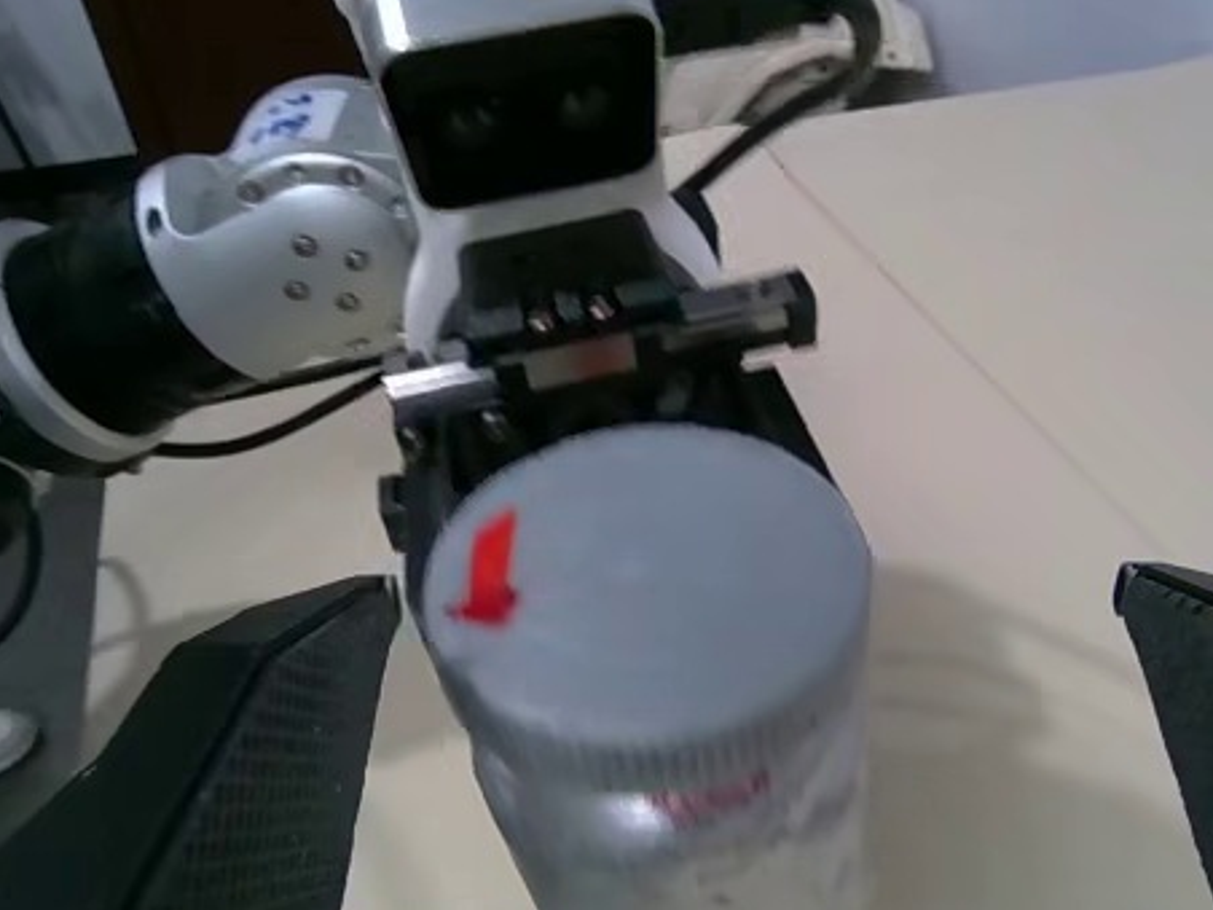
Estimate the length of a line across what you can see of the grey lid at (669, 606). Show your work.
Physical span ≈ 4.2 cm
Opposite edges: (425, 606), (868, 606)
Apparent span = 868 − 425 = 443 px
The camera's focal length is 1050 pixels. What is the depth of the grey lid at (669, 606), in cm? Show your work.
Depth = focal length × physical span ÷ apparent span = 1050 × 4.2 ÷ 443 = 10.0 cm
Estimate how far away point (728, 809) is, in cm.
9.4
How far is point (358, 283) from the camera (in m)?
0.252
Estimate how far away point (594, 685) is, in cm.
9.3
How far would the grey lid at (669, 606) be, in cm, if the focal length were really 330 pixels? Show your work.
Depth = focal length × physical span ÷ apparent span = 330 × 4.2 ÷ 443 = 3.1 cm
